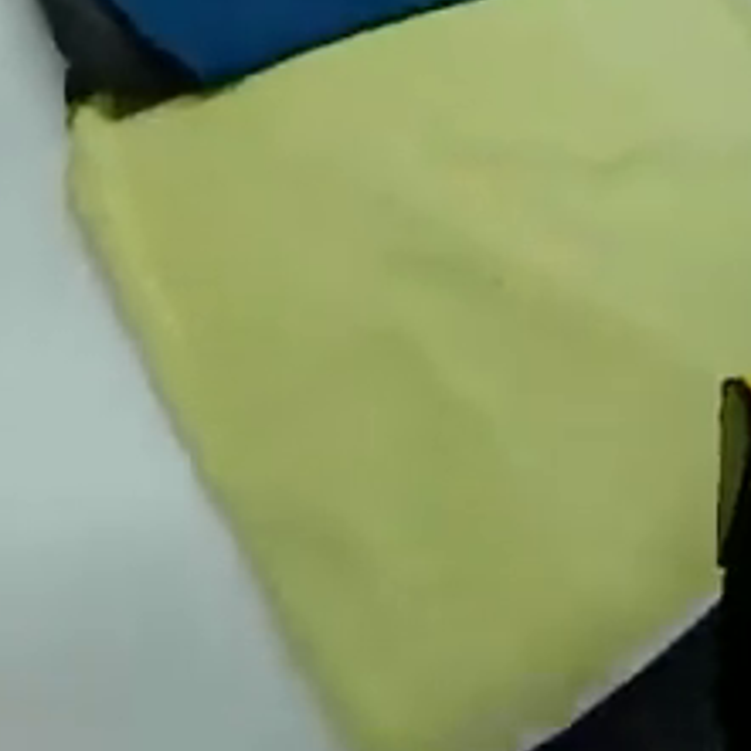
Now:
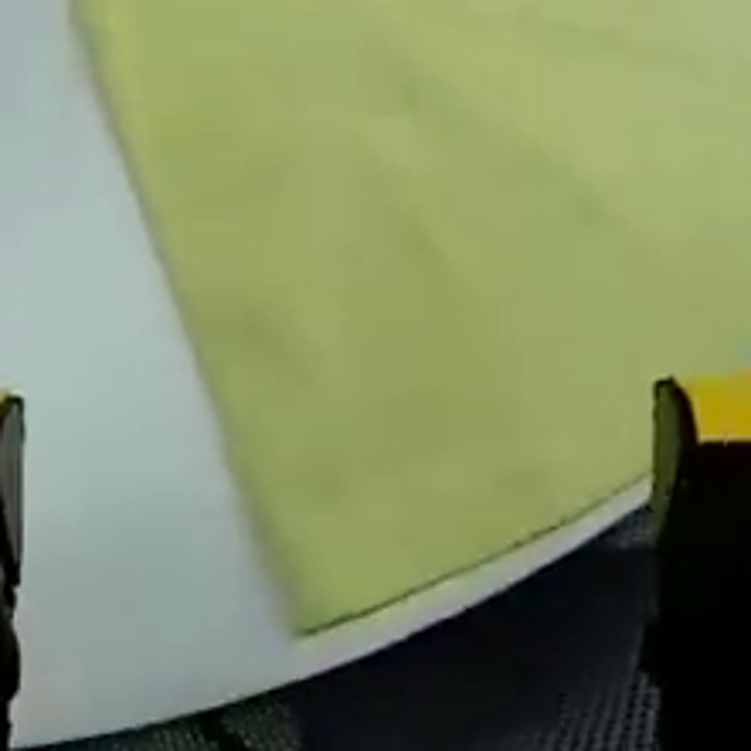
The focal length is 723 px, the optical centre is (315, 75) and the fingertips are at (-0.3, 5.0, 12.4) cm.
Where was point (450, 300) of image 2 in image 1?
[493, 463]
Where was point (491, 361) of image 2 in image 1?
[538, 511]
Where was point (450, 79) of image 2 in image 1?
[468, 238]
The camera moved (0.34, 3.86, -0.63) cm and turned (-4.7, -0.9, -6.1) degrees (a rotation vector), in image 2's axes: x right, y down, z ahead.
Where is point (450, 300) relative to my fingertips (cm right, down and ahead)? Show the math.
Match in image 1: (493, 463)
Lens distortion: too large to triangulate
Estimated depth ≈ 19.6 cm
Right of the camera ≈ 3.8 cm
Down from the camera ≈ 6.4 cm
Offset = (right, down, depth) - fingertips = (3.8, 6.4, 19.6) - (-0.3, 5.0, 12.4) = (4.1, 1.4, 7.2) cm
Between the fingers? no
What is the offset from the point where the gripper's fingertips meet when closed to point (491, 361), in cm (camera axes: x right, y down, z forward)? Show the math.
Match in image 1: (538, 511)
Lens distortion: too large to triangulate
Estimated depth ≈ 18.6 cm
Right of the camera ≈ 4.9 cm
Down from the camera ≈ 8.0 cm
Offset = (right, down, depth) - fingertips = (4.9, 8.0, 18.6) - (-0.3, 5.0, 12.4) = (5.2, 3.0, 6.2) cm
Between the fingers? no
